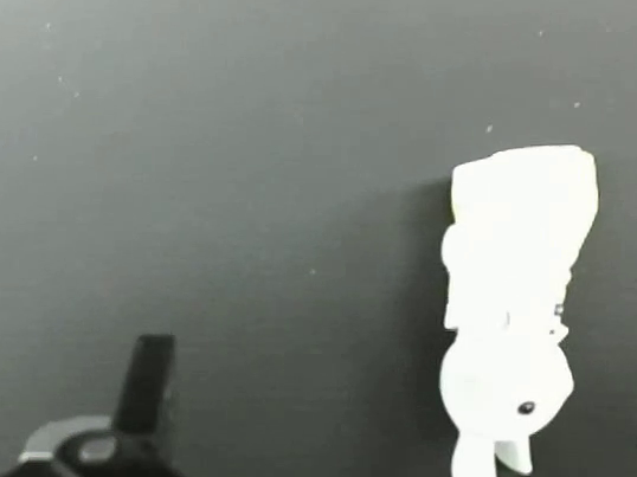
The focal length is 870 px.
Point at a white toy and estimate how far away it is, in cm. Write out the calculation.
Position in the image: (527, 189)
Opposite edges: (445, 317), (566, 333)
Size in pixels = √((566 - 445)² + (333 - 317)²) = 122 px
Real size ≈ 3.3 cm
Distance from the camera = focal length · real size / size in pixels = 870 · 3.3 / 122 = 23.5 cm
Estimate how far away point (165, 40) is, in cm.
24.0
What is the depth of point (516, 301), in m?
0.238
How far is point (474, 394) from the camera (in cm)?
24.5
